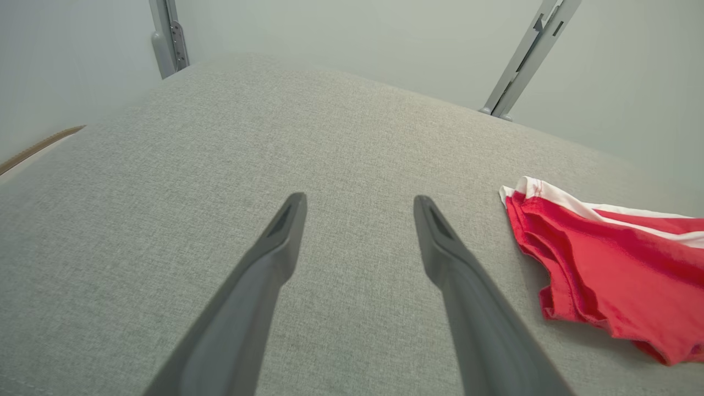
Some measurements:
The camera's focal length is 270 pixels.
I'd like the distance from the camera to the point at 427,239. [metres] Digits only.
0.088
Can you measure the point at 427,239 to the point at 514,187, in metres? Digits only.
0.267
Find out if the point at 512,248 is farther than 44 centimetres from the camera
no
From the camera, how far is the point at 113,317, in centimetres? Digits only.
15.8
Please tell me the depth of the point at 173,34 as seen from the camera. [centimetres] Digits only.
80.8
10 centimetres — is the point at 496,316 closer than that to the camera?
yes
